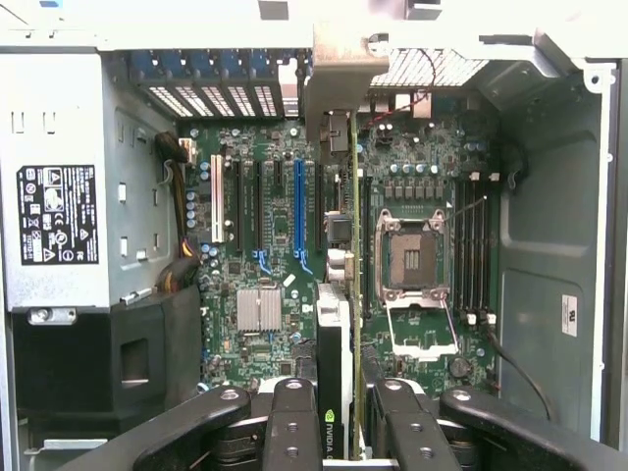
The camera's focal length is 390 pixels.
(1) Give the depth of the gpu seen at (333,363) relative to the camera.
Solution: Around 0.124 m.
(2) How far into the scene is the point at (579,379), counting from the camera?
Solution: Around 0.281 m.
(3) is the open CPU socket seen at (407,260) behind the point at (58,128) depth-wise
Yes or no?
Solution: Yes.
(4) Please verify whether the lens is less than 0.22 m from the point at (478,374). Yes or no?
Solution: No.
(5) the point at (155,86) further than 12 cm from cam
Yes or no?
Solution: Yes.
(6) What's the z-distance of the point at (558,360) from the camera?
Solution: Around 0.308 m.
